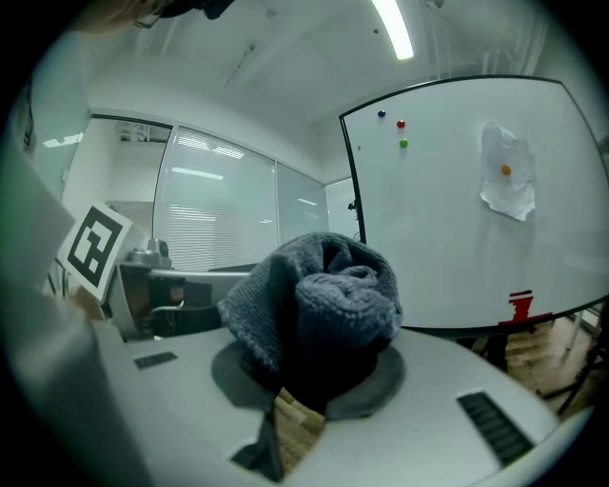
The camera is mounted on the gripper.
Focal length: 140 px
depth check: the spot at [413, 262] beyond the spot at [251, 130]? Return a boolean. false
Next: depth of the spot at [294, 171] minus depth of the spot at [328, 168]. around -1.8 ft
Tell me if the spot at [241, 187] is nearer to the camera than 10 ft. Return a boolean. true
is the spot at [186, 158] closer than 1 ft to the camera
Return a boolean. false
